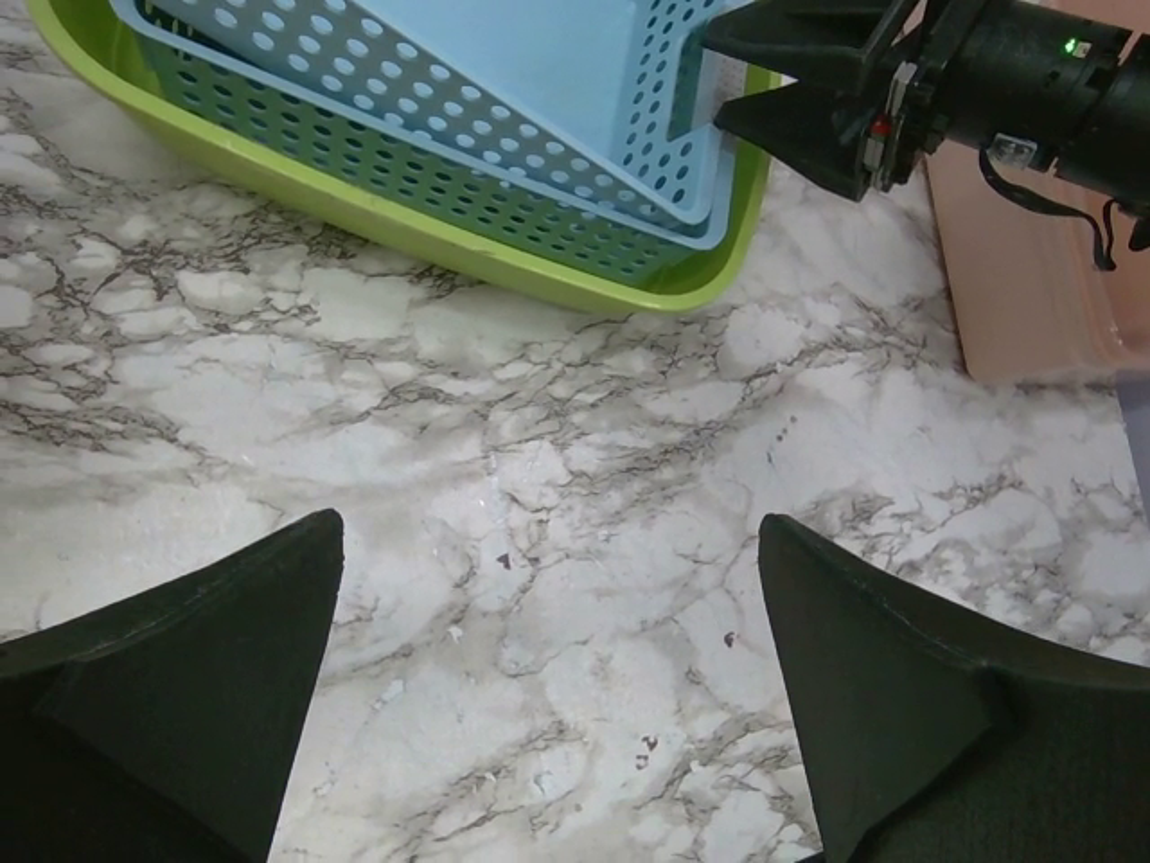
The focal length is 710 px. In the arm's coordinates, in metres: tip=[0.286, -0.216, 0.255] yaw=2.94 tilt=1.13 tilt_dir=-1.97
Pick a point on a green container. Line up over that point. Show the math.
Green container: at (81, 31)
Going straight down, the gripper lands at: (387, 570)
Error right in the picture ≈ -0.147 m
Error up in the picture ≈ 0.215 m
Picture right, in the arm's axes = (cos(yaw), sin(yaw)) = (cos(2.94), sin(2.94)) = (-0.980, 0.200)
Picture up, in the arm's axes = (-sin(yaw), cos(yaw)) = (-0.200, -0.980)
Move = error right · picture right + error up · picture up = -0.147 · (-0.980, 0.200) + 0.215 · (-0.200, -0.980) = (0.101, -0.240) m
New position = tip + move = (0.286, -0.216) + (0.101, -0.240) = (0.387, -0.456) m
Distance to move = √(0.101² + (-0.240)²) = 0.260 m
Already lined up (within 0.02 m)? 0.260 ≥ 0.02, so no
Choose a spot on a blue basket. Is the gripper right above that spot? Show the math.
Blue basket: at (469, 193)
Going straight down, the gripper lands at: (387, 570)
Error right in the picture ≈ 0.022 m
Error up in the picture ≈ 0.190 m
Picture right, in the arm's axes = (cos(yaw), sin(yaw)) = (cos(2.94), sin(2.94)) = (-0.980, 0.200)
Picture up, in the arm's axes = (-sin(yaw), cos(yaw)) = (-0.200, -0.980)
Move = error right · picture right + error up · picture up = 0.022 · (-0.980, 0.200) + 0.190 · (-0.200, -0.980) = (-0.060, -0.182) m
New position = tip + move = (0.286, -0.216) + (-0.060, -0.182) = (0.226, -0.398) m
Distance to move = √((-0.060)² + (-0.182)²) = 0.192 m
Lined up (within 0.02 m)? 0.192 ≥ 0.02, so no
